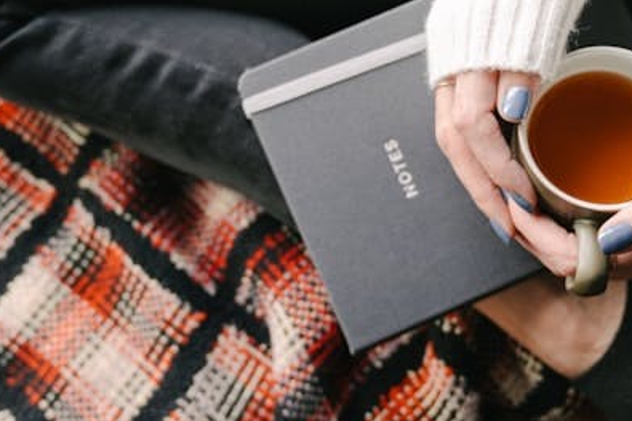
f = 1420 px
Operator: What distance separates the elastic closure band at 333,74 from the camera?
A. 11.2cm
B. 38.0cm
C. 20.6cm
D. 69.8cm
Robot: D
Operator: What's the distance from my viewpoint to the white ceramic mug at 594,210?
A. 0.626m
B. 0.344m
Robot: A
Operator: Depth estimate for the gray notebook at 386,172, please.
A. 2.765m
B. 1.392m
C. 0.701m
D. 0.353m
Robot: C
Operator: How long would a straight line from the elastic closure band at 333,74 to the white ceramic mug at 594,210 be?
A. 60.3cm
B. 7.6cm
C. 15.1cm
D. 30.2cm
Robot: C
